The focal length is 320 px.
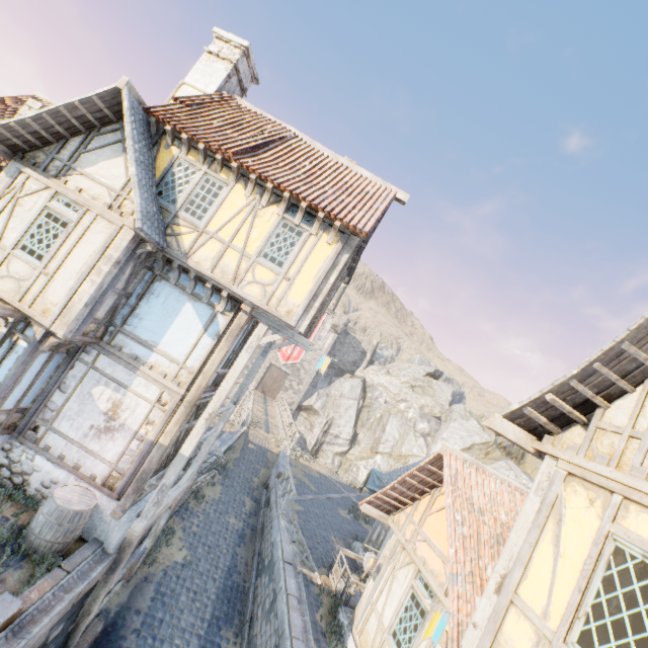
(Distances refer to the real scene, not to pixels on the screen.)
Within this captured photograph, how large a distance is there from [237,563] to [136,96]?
16.3 metres

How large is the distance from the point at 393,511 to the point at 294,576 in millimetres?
3998

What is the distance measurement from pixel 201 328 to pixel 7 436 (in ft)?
17.7

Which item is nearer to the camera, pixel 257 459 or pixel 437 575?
pixel 437 575

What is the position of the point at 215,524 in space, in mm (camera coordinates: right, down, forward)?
(-4808, 8878, 14312)

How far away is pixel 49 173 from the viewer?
8.53m

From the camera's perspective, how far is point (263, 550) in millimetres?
13477

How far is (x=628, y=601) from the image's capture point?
11.2 feet

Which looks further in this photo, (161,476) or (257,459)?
(257,459)

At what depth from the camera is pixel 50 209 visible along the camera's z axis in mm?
8109

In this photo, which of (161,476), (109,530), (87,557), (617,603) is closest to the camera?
(617,603)

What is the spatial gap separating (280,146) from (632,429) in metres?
10.8

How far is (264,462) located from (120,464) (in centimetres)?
1423

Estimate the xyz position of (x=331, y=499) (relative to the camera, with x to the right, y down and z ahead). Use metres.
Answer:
(0.47, 10.78, 19.89)

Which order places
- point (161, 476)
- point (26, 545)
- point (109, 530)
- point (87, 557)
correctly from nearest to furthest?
point (26, 545) < point (87, 557) < point (109, 530) < point (161, 476)

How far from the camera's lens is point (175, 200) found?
8.66 metres

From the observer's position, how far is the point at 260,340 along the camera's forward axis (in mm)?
8719

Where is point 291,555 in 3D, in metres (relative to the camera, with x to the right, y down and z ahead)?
(-1.19, 8.36, 11.70)

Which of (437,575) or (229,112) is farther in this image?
(229,112)

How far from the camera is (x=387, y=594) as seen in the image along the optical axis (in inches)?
352

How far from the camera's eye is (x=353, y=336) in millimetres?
48344

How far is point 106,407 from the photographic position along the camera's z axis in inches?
333

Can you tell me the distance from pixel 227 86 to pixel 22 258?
855cm
